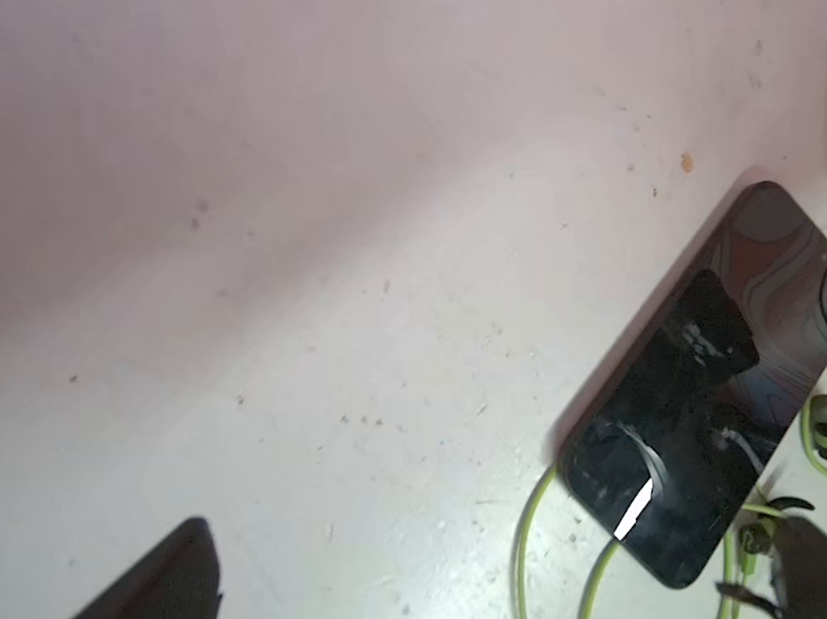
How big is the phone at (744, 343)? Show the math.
Physical span ≈ 15.1 cm
Endpoints: (611, 535), (822, 232)
Span in pixels = √((822 − 611)² + (535 − 232)²) = 369 px
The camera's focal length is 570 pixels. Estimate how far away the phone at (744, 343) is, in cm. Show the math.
Depth = focal length × physical span / span in pixels = 570 × 15.1 / 369 = 23.3 cm
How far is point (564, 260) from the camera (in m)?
0.220
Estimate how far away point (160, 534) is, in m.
0.172
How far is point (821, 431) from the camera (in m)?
0.246
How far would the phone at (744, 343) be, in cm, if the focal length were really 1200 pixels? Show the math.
Depth = focal length × physical span / span in pixels = 1200 × 15.1 / 369 = 49.1 cm
